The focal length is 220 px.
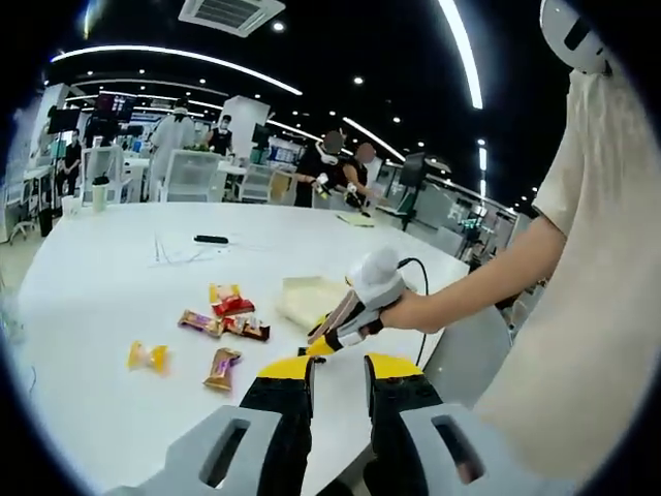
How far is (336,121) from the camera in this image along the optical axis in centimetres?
481.4

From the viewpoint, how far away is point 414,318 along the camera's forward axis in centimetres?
27.8

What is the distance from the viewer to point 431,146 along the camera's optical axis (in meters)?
4.63

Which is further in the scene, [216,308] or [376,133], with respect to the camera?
[376,133]

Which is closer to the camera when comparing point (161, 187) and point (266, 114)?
point (161, 187)

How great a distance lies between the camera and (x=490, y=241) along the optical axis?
4.29 metres

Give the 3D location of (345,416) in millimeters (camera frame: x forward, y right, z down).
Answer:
(259, 14, 241)

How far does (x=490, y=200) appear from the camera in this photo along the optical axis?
176.37 inches

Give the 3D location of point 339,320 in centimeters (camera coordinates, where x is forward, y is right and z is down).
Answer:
(31.8, 0.5, 10.0)

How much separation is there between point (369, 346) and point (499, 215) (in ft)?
19.11

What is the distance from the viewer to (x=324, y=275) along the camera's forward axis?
67.2cm

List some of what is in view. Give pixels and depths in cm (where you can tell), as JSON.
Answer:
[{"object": "container", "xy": [308, 298], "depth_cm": 52.1}, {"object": "table", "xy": [93, 300]}]

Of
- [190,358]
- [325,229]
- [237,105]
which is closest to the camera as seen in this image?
[190,358]

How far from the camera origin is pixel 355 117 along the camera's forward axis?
4642 millimetres

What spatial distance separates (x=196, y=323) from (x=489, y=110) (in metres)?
3.88

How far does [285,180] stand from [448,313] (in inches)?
175.43

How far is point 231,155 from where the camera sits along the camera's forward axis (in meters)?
3.44

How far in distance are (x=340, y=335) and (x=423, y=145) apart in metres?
5.68
